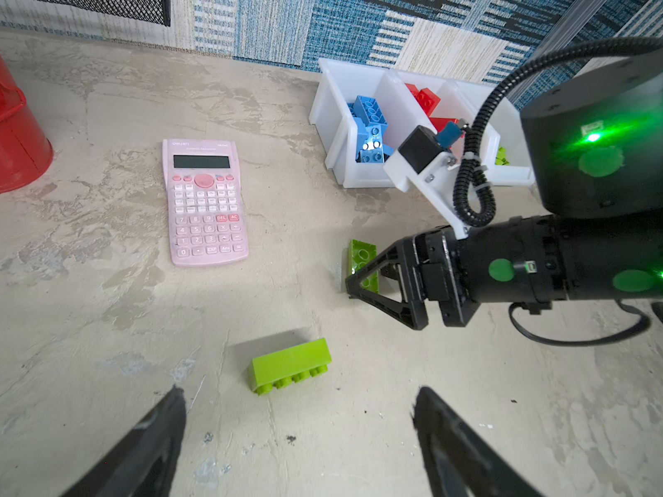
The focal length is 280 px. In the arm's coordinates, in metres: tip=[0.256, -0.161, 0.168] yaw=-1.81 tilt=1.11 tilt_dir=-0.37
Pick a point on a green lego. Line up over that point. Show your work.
Green lego: at (297, 363)
Going straight down, the gripper lands at: (244, 430)
Error right in the image: about 0.032 m
Error up in the image: about 0.041 m
Image right, in the arm's axes = (cos(yaw), sin(yaw)) = (cos(-1.81), sin(-1.81)) = (-0.237, -0.972)
Image up, in the arm's axes = (-sin(yaw), cos(yaw)) = (0.972, -0.237)
Move = error right * image right + error up * image up = 0.032 * (-0.237, -0.972) + 0.041 * (0.972, -0.237) = (0.032, -0.041) m
Target = tip + move = (0.256, -0.161) + (0.032, -0.041) = (0.288, -0.202) m
Distance to move = sqrt(0.032^2 + (-0.041)^2) = 0.052 m
Lined up already (within 0.02 m)? 0.052 >= 0.02, so no
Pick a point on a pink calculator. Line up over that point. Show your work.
Pink calculator: at (209, 240)
Going straight down, the gripper lands at: (244, 430)
Error right in the image: about -0.053 m
Error up in the image: about 0.147 m
Image right, in the arm's axes = (cos(yaw), sin(yaw)) = (cos(-1.81), sin(-1.81)) = (-0.237, -0.972)
Image up, in the arm's axes = (-sin(yaw), cos(yaw)) = (0.972, -0.237)
Move = error right * image right + error up * image up = -0.053 * (-0.237, -0.972) + 0.147 * (0.972, -0.237) = (0.155, 0.017) m
Target = tip + move = (0.256, -0.161) + (0.155, 0.017) = (0.411, -0.144) m
Distance to move = sqrt(0.155^2 + 0.017^2) = 0.156 m
Lined up already (within 0.02 m)? 0.156 >= 0.02, so no
